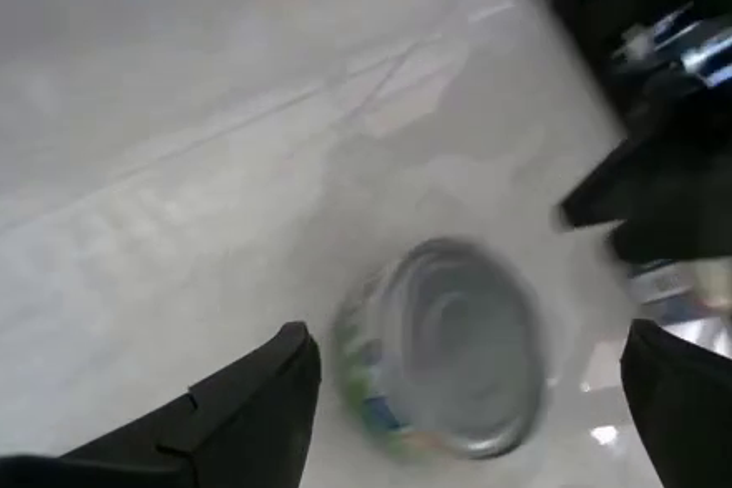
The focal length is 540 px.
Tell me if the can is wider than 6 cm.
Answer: yes
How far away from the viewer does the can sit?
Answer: around 19.3 cm
